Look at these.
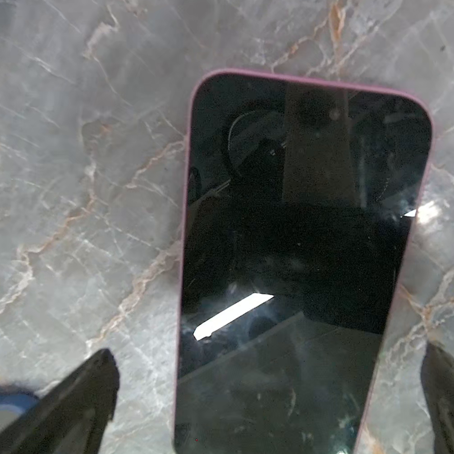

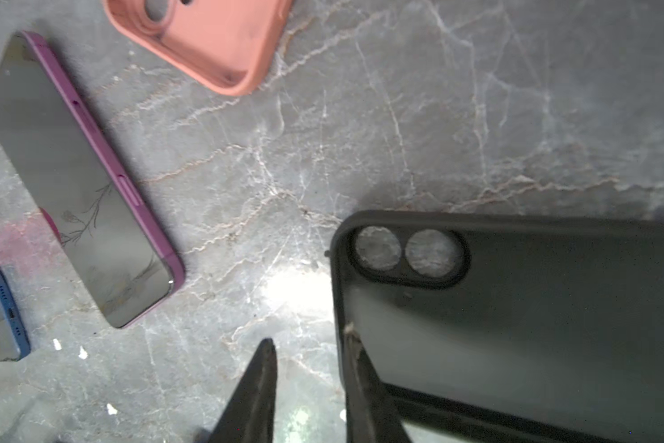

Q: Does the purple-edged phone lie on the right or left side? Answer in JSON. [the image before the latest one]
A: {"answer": "right"}
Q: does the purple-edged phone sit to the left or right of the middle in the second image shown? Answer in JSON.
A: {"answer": "left"}
